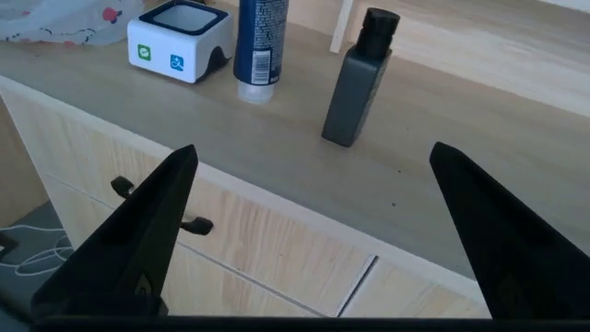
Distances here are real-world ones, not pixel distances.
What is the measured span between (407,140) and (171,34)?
1.036 feet

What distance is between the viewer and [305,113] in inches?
15.57

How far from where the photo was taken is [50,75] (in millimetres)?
349

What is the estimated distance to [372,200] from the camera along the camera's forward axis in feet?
0.993

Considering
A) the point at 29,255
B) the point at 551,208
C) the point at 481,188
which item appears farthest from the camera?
the point at 29,255

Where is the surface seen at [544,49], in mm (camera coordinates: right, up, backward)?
(410, 189, -494)

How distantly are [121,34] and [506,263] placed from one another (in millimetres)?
521

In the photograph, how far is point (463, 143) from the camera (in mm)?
420

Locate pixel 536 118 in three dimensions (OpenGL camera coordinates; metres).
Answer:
(0.404, 0.077, -0.502)

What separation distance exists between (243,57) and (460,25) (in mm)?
410

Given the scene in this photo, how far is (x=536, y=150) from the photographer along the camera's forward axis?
0.443 meters

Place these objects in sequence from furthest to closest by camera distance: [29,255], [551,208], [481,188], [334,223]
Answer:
[29,255]
[551,208]
[334,223]
[481,188]

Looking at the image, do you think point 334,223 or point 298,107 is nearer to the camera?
point 334,223

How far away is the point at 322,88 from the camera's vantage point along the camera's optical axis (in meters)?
0.455

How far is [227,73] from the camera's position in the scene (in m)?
0.427

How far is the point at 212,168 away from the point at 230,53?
229 millimetres

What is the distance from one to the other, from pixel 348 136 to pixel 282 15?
0.493 feet

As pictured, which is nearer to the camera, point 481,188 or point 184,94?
point 481,188

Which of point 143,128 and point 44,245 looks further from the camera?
point 44,245

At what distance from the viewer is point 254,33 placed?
31.6 cm

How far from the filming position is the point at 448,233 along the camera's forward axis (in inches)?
11.44

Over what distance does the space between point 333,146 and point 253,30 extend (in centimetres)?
15.2

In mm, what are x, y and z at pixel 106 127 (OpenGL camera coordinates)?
(-197, 39, -316)
